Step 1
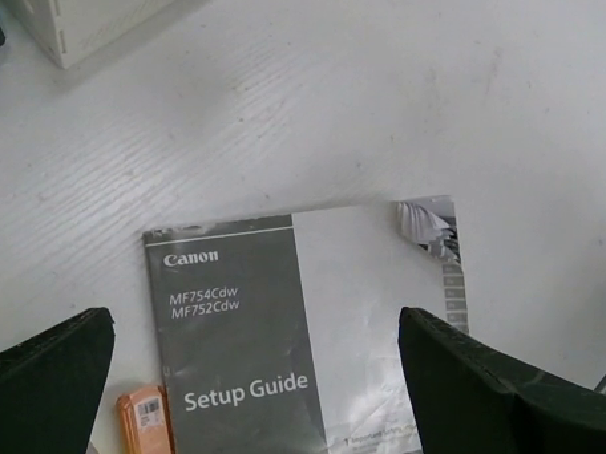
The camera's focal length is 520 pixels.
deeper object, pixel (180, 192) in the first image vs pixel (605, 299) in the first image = pixel (605, 299) in the first image
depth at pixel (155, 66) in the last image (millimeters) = 313
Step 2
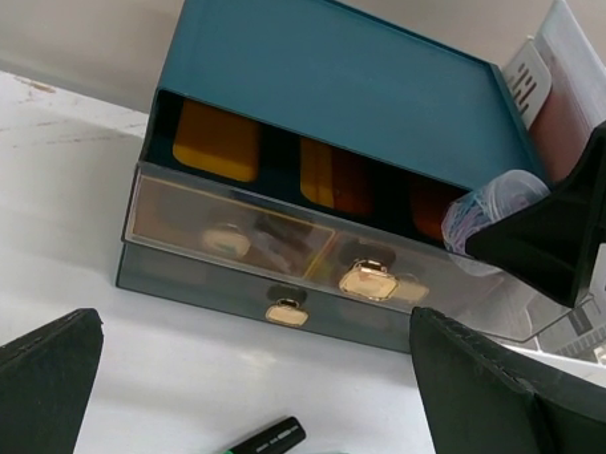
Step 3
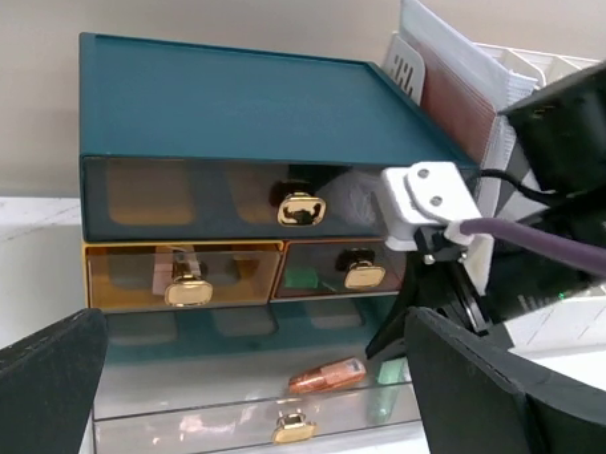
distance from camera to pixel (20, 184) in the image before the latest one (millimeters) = 518
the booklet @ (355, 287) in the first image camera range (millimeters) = 312
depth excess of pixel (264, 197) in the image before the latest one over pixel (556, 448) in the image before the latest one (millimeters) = 325
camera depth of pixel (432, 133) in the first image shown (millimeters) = 373
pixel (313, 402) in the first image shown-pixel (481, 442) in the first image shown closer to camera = pixel (481, 442) in the first image shown
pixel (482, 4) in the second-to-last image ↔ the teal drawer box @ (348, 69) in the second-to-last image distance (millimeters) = 266
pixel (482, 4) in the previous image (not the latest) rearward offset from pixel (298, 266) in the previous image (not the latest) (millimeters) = 156
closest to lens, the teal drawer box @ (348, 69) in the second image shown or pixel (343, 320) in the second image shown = teal drawer box @ (348, 69) in the second image shown
